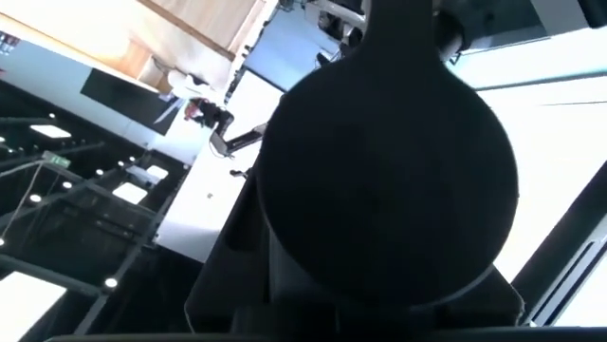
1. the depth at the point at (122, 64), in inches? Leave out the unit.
49.4
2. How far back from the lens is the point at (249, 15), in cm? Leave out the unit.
64.0
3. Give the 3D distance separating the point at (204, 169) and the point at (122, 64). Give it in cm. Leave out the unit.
215.3
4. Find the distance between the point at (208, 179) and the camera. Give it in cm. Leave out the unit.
334.6
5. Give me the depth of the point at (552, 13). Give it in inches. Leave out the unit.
16.6
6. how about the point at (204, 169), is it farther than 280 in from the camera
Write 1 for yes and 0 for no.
0
